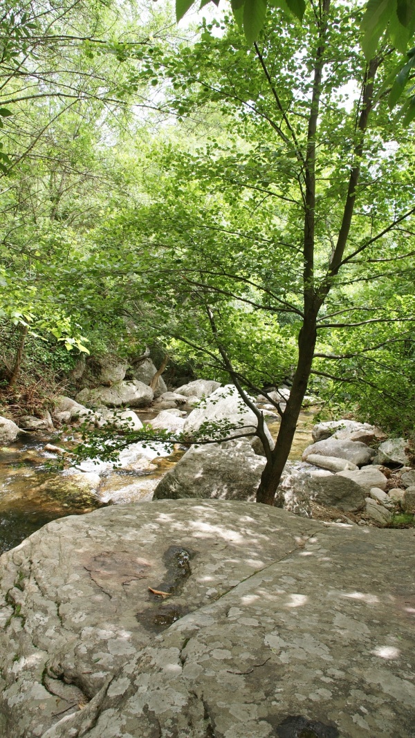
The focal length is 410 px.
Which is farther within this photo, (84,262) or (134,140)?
(134,140)

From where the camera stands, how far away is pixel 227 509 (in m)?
3.96

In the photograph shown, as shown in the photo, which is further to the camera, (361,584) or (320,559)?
(320,559)

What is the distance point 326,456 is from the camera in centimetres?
1047

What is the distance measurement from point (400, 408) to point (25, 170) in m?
6.51

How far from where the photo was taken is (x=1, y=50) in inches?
147

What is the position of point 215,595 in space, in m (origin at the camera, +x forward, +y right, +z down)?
(2.47, 0.05, 1.37)

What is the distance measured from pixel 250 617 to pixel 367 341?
396cm

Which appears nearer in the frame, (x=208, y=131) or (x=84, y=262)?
(x=84, y=262)

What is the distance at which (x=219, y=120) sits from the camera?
7188 mm

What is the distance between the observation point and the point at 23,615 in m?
2.29

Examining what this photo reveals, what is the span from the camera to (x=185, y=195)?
15.3 ft

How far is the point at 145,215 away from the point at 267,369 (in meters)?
2.42

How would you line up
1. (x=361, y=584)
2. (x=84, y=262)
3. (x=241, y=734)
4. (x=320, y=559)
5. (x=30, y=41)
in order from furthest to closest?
(x=30, y=41) > (x=84, y=262) > (x=320, y=559) > (x=361, y=584) > (x=241, y=734)

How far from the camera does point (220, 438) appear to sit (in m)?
5.51

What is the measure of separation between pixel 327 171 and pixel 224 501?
4752mm

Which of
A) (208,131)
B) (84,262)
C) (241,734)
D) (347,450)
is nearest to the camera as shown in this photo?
(241,734)

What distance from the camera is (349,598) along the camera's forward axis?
214cm

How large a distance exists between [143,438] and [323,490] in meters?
4.39

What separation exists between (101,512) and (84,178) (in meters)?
7.87

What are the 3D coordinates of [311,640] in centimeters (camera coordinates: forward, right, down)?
(167, 42, 110)

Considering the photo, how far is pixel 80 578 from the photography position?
2.57 meters

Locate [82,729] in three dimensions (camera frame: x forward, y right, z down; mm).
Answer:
(1341, -407, 1175)
